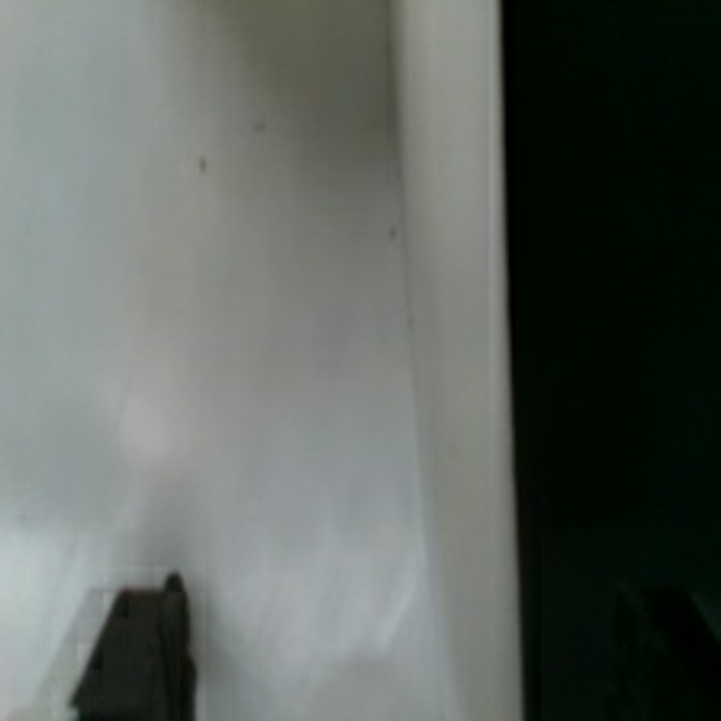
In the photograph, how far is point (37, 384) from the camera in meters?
0.080

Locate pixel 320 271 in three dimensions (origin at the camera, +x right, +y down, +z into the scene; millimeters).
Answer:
(-7, -7, 81)

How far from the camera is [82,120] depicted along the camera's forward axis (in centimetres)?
7.4

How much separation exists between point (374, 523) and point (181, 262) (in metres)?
0.041

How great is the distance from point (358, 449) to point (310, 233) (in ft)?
0.075

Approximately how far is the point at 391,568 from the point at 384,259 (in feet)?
0.109

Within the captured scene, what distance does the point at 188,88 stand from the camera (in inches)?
2.92

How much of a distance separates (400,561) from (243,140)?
0.049 meters

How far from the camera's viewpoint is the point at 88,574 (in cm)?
8.5

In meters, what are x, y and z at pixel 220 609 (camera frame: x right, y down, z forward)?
(-0.026, 0.026, 0.091)

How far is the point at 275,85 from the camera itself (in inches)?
2.96

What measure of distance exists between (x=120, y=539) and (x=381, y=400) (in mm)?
46

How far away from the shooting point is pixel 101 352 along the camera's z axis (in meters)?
0.080

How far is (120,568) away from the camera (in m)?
0.083

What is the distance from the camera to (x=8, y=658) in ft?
0.293

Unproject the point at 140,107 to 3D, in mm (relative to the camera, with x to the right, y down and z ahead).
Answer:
(-33, -20, 74)

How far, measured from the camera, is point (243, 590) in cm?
9.1

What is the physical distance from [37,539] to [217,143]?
0.161ft
